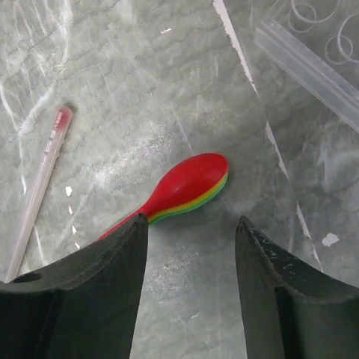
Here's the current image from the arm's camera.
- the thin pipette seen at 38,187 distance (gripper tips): 8 cm
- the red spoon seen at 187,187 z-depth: 14 cm
